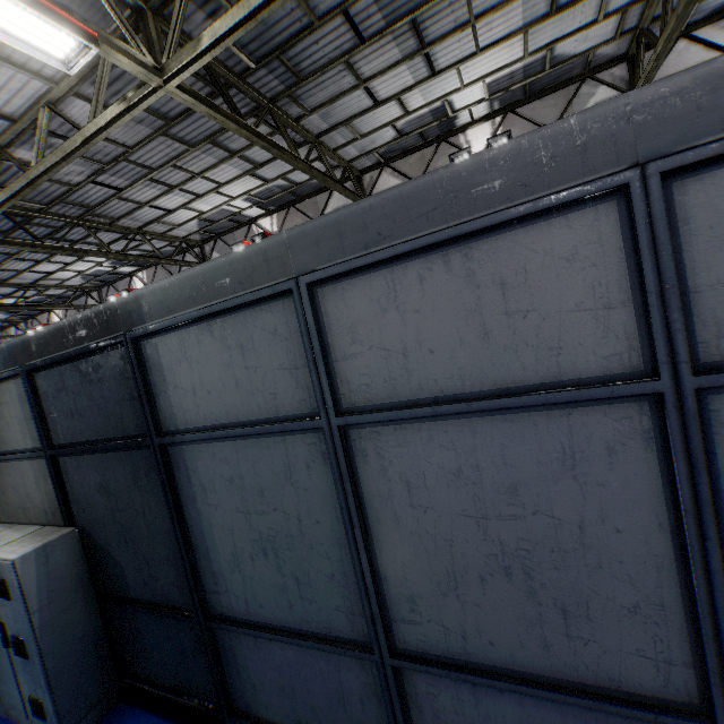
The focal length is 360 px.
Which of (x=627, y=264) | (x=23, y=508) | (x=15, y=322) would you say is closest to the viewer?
(x=627, y=264)

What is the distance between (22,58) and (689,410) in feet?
31.3

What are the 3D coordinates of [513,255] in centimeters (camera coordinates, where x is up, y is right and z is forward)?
(60, 84, 203)

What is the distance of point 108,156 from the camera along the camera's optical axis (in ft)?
28.3

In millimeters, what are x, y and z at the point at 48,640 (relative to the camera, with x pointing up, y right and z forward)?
(-3012, -3391, 3910)

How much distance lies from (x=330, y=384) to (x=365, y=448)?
527mm

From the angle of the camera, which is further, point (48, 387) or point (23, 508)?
point (23, 508)

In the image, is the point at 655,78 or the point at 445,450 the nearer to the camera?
the point at 445,450

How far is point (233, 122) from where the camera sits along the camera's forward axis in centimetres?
663

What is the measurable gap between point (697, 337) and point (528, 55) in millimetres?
9629

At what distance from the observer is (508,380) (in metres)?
2.13

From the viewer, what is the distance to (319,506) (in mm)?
2846

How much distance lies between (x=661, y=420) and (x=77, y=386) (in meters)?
5.11

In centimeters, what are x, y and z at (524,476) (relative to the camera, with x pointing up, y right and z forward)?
(-69, 98, 218)

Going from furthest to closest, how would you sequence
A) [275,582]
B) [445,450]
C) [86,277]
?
[86,277] > [275,582] > [445,450]

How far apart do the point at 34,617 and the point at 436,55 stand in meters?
11.2

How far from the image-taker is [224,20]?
479 cm

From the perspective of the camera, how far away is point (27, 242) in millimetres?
9914

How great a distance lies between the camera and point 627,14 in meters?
7.66

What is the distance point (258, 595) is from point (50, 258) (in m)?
16.2

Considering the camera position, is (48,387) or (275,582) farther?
(48,387)

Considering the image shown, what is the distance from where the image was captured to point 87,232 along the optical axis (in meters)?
12.4

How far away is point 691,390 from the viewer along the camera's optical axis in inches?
68.8
